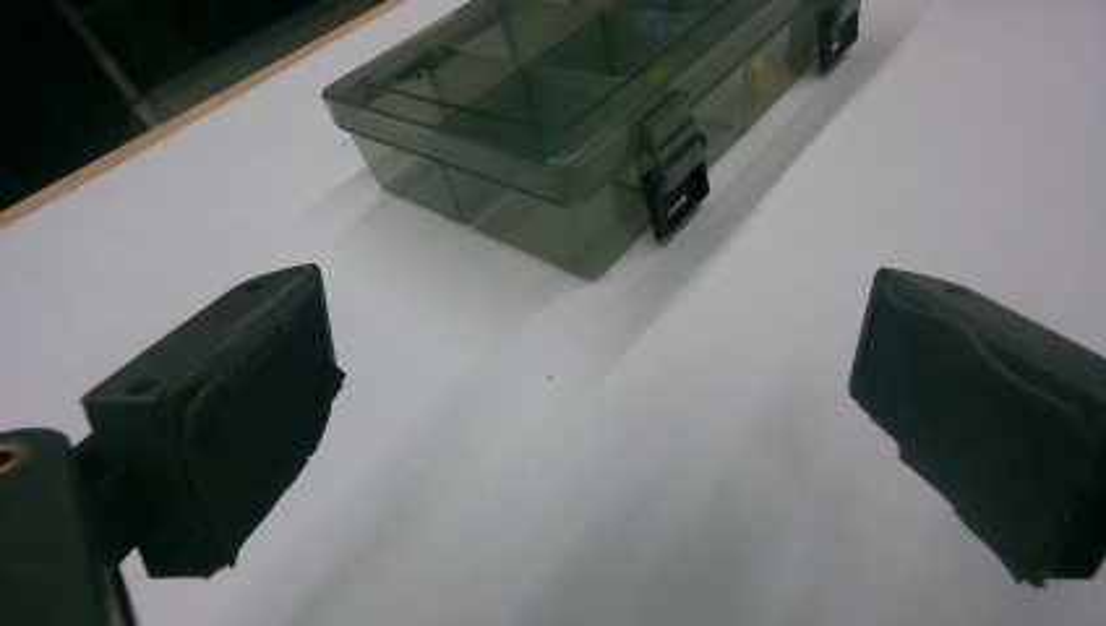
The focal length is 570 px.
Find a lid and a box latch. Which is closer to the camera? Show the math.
Lid: pixel (512, 95), depth ≈ 20.6 cm
Box latch: pixel (674, 142), depth ≈ 16.8 cm
Comparison: 16.8 < 20.6
Closer to the camera: box latch
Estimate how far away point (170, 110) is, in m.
1.422
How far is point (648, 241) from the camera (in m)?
0.189
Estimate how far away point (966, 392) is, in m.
0.069
